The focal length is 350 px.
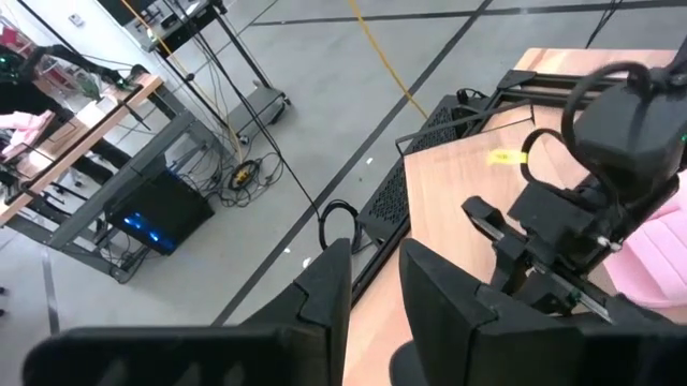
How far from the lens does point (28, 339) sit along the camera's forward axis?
8.433 feet

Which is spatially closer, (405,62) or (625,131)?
(625,131)

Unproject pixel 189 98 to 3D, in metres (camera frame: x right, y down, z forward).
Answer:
(-1.209, -0.759, 2.668)

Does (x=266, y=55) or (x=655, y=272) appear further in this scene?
(x=266, y=55)

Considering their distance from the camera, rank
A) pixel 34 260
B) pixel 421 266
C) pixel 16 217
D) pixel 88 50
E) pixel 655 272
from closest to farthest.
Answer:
pixel 421 266 → pixel 655 272 → pixel 16 217 → pixel 88 50 → pixel 34 260

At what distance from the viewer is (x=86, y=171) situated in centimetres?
236.9

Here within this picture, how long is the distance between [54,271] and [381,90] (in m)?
3.210

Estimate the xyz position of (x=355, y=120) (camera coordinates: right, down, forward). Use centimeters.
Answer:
(6.8, -52.8, 242.8)

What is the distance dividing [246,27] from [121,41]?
2313mm

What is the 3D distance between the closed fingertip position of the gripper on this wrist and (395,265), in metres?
0.535

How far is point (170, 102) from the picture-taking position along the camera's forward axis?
2431mm

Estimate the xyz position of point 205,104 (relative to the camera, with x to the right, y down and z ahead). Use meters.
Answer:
(-1.048, -0.685, 2.581)

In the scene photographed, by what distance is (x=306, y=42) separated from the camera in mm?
3562

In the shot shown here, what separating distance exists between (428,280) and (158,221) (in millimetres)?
2570

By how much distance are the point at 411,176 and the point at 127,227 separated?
2.254m

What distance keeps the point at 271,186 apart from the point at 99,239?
1320 millimetres

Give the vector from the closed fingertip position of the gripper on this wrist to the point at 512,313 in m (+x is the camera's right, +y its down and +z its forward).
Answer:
(0.020, 0.002, -0.048)

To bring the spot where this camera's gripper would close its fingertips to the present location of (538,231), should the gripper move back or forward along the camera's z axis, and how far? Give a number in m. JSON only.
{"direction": "forward", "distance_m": 0.149}

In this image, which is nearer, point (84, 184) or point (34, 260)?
point (84, 184)

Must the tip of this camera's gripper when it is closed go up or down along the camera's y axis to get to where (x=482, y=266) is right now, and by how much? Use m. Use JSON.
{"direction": "down", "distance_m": 0.064}

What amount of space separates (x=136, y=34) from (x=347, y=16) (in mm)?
2067

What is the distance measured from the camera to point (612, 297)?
0.252 meters

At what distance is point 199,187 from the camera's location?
262.8 centimetres

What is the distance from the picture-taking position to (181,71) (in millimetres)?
2493

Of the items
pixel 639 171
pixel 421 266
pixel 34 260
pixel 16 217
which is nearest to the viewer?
pixel 421 266

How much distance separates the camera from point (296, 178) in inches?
90.14

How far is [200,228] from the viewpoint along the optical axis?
2.468 meters
